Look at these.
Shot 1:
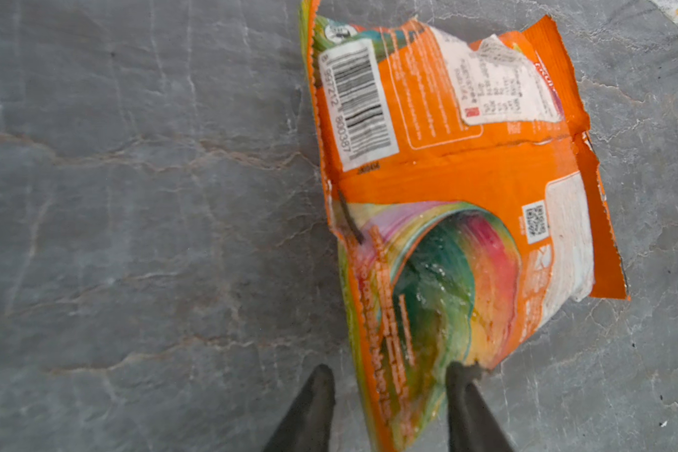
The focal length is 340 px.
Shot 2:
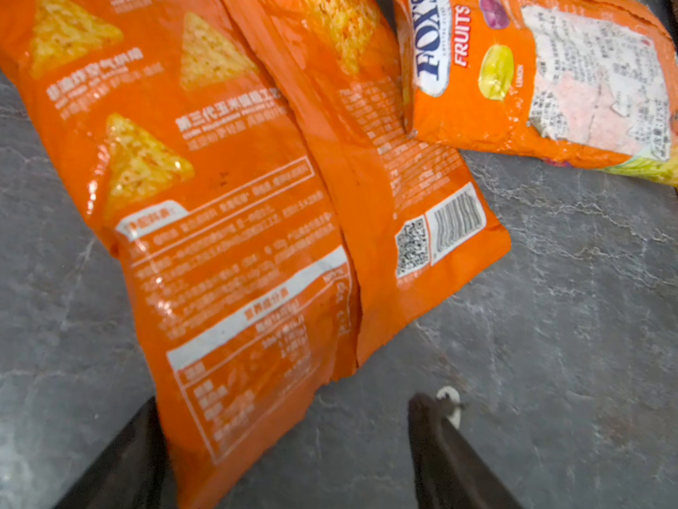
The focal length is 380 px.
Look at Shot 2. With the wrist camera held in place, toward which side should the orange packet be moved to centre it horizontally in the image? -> right
